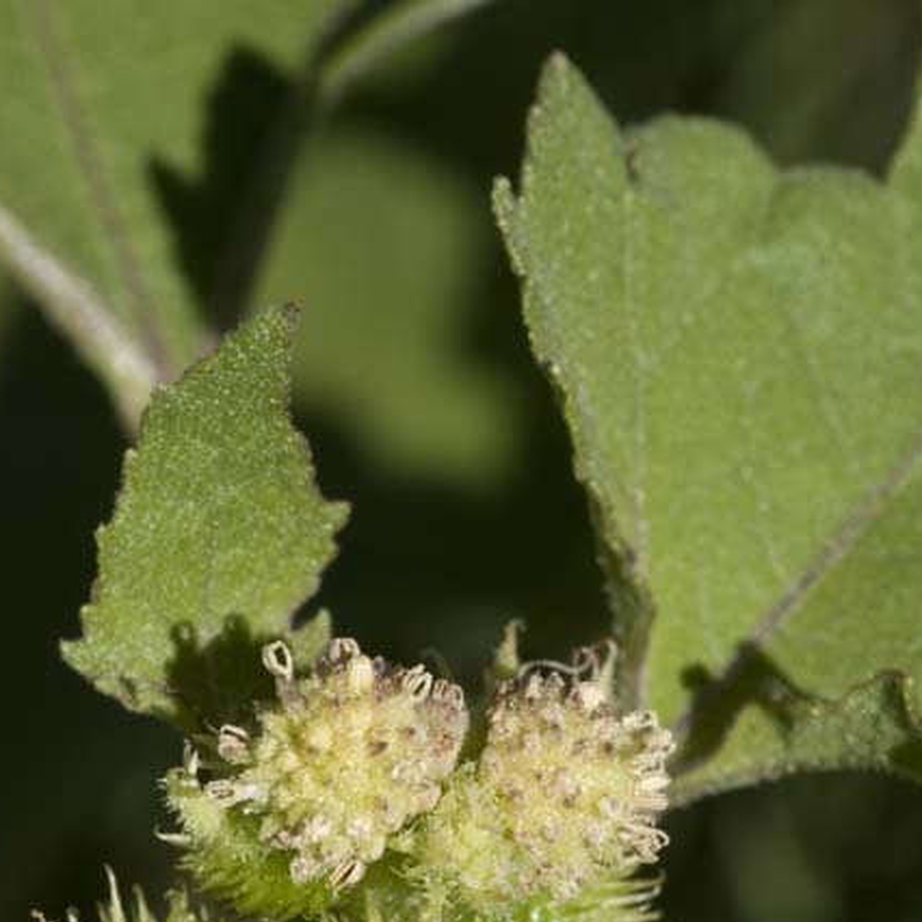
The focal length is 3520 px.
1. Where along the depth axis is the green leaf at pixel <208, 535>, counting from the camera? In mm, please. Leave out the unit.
168
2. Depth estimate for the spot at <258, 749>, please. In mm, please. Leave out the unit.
159
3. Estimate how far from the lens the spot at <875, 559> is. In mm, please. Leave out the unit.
191
